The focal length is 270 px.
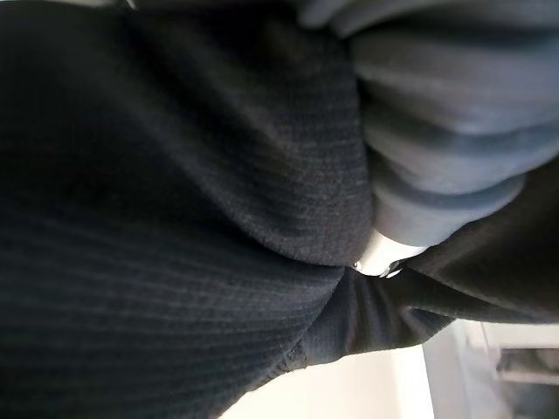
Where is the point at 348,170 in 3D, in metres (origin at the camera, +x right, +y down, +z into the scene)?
(0.015, -0.013, 0.065)

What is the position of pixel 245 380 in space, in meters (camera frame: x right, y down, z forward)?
(-0.011, 0.043, 0.074)

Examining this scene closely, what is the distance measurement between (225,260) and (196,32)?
48mm

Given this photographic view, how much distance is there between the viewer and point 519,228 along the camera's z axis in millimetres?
85

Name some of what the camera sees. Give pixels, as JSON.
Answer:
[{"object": "black cloth", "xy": [175, 219]}]

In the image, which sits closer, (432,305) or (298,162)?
(298,162)

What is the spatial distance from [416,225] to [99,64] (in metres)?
0.08

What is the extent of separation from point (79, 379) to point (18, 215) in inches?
1.15

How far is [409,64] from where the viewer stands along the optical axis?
5.1 cm

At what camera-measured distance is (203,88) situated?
5.7cm

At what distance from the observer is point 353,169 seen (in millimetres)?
66

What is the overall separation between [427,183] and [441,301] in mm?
64

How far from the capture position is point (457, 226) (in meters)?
0.08

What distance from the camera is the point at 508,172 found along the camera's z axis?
0.06 metres

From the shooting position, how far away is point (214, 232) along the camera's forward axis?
0.06 metres

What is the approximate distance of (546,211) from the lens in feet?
0.26

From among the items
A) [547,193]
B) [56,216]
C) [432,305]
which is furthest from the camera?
[432,305]

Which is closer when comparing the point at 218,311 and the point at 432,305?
the point at 218,311
